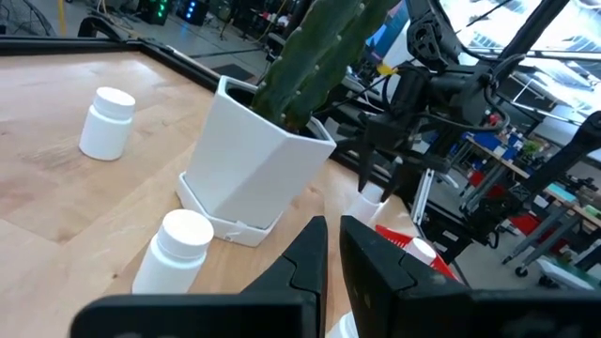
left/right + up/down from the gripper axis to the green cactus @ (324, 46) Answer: 0.9cm right, 6.9cm up.
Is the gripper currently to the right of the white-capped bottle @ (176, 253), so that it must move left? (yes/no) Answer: Yes.
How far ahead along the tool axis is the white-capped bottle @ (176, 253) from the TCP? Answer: 7.6cm.
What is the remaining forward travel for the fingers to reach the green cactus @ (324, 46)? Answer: 20.1cm.
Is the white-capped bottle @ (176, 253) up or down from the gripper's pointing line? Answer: Down.
